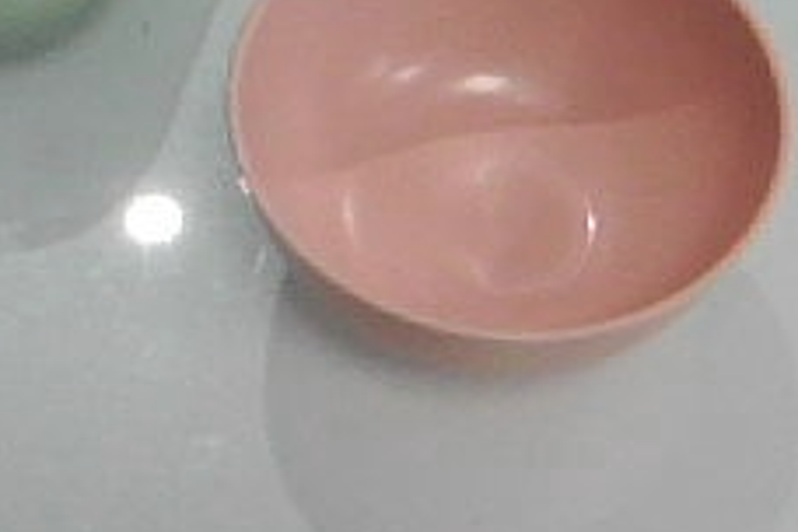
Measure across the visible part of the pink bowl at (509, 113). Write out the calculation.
Real size ≈ 13.3 cm
Opposite edges: (232, 117), (785, 117)
Size in pixels = 785 − 232 = 553 px
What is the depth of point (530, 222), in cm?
44.6
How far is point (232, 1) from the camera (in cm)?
49.7
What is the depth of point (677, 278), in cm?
40.9
